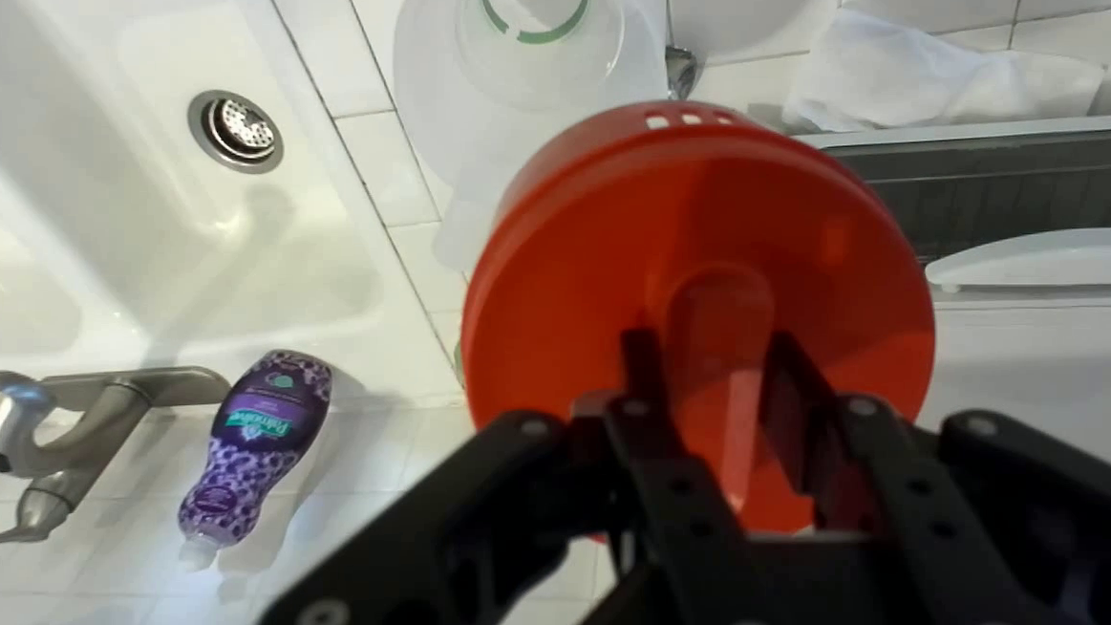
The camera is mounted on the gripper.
Operator: What gripper opening do I need for the purple soap bottle at <255, 447>?
A) 0.085 m
B) 0.047 m
Robot: A
Operator: Which is the far one, the smooth white sink at <296, 269> or the crumpled white sheet at <927, 78>?
A) the crumpled white sheet
B) the smooth white sink
Robot: B
Operator: Which is at a greater distance from the camera, the steel faucet at <110, 421> or the purple soap bottle at <255, 447>?
A) the steel faucet
B) the purple soap bottle
Robot: A
Operator: Distance of the crumpled white sheet at <927, 78> relative to the smooth white sink at <296, 269>?
A) 1.440 m
B) 0.715 m
Robot: B
Operator: what length is the purple soap bottle at <255, 447>
A) 0.159 m
B) 0.226 m
Robot: B
